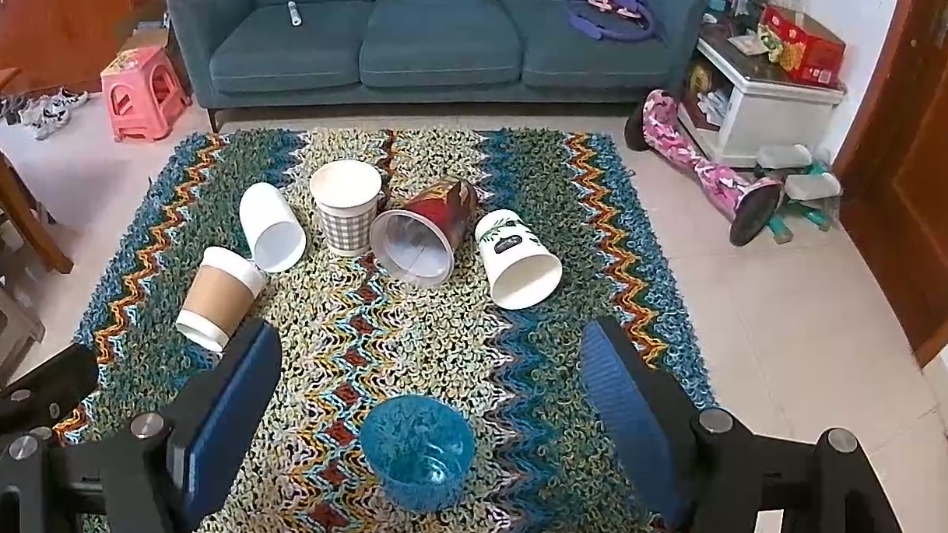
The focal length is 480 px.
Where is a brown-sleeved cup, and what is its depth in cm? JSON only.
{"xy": [220, 297], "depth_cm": 40.1}
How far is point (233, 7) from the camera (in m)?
1.78
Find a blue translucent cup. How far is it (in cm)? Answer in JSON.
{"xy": [419, 453], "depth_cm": 32.0}
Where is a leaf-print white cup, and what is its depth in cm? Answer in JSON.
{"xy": [516, 262], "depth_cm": 42.1}
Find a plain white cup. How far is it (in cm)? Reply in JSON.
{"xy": [271, 227], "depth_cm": 45.7}
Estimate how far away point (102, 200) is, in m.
1.55
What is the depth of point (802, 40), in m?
1.30
